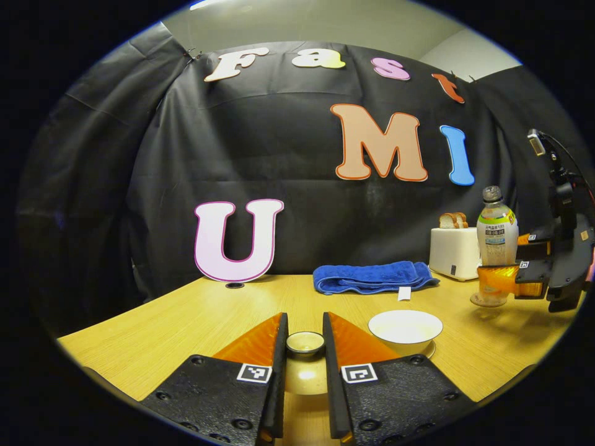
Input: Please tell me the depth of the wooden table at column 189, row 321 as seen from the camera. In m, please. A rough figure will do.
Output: 0.26 m
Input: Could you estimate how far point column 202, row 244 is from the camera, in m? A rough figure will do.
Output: 0.54 m
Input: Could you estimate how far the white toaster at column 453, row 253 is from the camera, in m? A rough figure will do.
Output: 0.43 m
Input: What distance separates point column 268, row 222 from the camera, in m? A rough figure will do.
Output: 0.60 m
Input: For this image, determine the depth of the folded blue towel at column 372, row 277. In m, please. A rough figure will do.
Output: 0.47 m
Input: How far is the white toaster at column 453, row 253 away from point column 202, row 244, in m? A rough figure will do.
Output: 0.73 m
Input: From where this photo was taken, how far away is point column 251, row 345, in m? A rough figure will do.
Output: 0.08 m
